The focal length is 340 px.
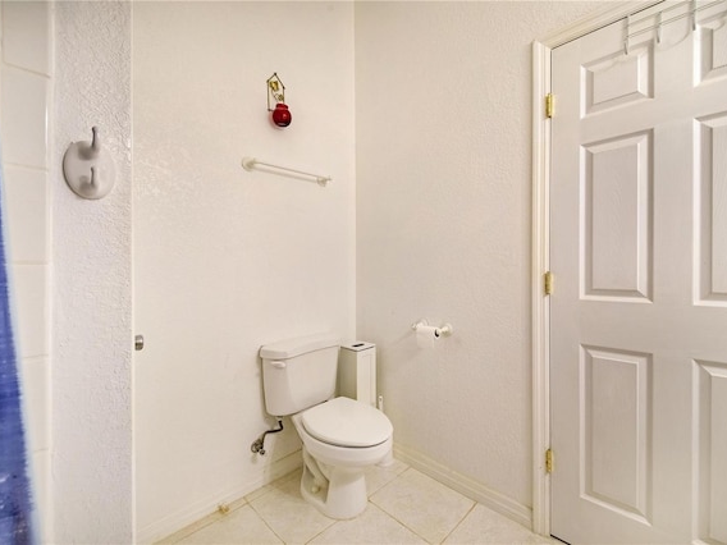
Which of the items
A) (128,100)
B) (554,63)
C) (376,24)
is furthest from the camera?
(376,24)

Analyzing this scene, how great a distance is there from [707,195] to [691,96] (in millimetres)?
316

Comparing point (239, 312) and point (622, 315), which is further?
point (239, 312)

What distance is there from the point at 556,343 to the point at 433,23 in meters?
1.63

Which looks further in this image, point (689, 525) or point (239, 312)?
point (239, 312)

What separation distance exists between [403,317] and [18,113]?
159cm

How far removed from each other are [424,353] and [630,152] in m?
1.21

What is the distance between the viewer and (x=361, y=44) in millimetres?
2041

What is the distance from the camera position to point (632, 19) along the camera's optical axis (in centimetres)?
112

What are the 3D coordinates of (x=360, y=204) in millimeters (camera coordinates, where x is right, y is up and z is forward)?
(-16, 417, 2069)

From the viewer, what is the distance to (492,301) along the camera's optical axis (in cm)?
149

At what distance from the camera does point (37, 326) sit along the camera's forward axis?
0.52 metres

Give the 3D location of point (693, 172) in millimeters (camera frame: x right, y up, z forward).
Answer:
(1041, 317, 1031)

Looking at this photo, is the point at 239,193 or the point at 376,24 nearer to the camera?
the point at 239,193

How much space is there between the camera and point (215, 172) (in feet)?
4.99

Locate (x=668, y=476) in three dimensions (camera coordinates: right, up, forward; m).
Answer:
(1.01, -0.68, 1.09)

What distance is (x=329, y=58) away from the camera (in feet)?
6.41

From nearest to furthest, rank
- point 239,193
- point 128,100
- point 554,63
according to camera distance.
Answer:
1. point 128,100
2. point 554,63
3. point 239,193

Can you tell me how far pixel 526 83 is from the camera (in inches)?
54.1

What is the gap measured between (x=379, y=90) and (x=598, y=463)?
80.9 inches

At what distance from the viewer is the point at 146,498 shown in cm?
135

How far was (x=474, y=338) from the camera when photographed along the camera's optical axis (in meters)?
1.56

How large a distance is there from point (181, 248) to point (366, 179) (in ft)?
3.54
